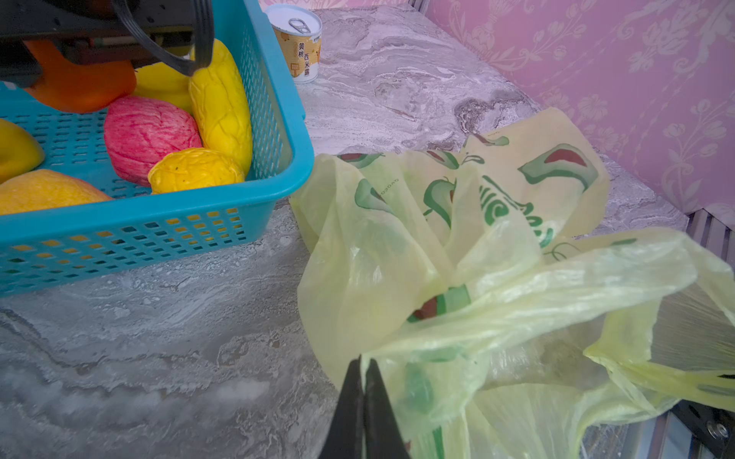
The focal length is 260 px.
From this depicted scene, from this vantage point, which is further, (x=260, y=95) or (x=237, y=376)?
(x=260, y=95)

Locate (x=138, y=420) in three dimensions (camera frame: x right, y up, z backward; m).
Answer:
(-0.141, -0.114, -0.160)

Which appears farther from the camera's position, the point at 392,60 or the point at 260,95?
the point at 392,60

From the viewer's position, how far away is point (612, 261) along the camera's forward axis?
0.096 meters

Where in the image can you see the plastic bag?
(397, 257)

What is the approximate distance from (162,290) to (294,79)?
298mm

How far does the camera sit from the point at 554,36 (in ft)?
1.692

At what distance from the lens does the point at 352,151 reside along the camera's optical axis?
326 mm

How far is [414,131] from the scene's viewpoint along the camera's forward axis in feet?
1.246

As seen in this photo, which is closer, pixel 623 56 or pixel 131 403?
pixel 131 403

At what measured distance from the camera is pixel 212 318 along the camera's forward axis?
0.197 metres

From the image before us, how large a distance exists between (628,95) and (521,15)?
0.255 m

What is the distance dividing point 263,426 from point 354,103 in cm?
36.3

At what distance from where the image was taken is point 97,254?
0.162 m

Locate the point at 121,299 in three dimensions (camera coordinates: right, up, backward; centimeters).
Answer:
(-18.0, -5.2, -19.0)

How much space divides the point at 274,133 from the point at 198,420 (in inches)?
7.46

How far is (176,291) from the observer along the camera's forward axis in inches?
7.92

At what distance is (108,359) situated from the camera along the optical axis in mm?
171
